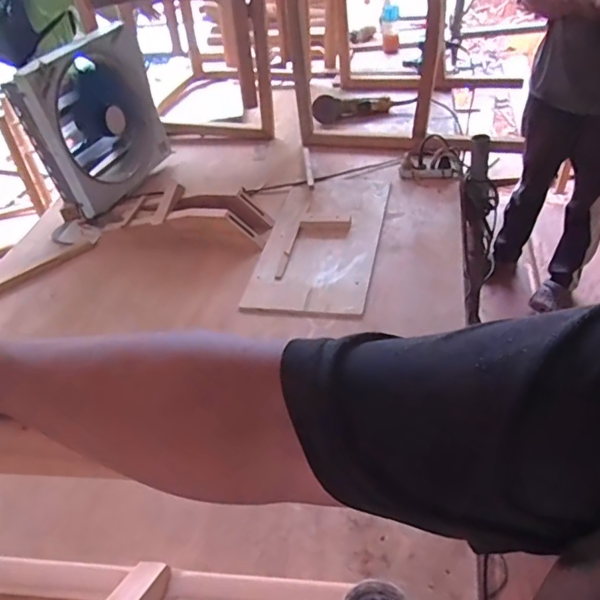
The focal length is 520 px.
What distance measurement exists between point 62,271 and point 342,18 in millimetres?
1526

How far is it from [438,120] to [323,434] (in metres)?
1.771

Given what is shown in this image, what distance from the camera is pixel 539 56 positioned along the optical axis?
1.663 meters

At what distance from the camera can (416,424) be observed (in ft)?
0.731

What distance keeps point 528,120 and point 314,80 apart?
89.9 cm

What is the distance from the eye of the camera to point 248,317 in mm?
1149

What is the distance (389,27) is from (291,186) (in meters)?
1.452

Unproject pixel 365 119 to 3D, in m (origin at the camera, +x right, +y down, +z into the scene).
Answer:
(0.234, -0.644, 1.872)

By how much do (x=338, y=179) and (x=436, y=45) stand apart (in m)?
0.576

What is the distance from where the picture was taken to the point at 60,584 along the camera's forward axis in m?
0.747

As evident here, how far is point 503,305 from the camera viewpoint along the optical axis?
2.156 metres

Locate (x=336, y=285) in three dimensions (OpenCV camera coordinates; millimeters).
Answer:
(85, -33, 1199)

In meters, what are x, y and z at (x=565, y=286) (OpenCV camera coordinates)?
(1.110, -0.057, 2.138)

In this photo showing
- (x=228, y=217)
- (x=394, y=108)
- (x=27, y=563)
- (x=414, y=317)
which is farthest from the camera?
(x=394, y=108)

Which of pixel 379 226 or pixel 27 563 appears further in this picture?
pixel 379 226

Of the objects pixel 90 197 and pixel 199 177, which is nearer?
pixel 90 197

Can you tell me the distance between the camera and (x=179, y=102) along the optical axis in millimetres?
2199

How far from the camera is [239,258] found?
52.21 inches

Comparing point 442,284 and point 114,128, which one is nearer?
point 442,284

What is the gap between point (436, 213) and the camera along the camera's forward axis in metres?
1.371

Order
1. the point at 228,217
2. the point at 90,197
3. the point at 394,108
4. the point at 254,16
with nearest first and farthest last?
the point at 228,217
the point at 90,197
the point at 254,16
the point at 394,108

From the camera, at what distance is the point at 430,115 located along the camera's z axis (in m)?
1.773

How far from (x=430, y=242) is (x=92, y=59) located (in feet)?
3.533
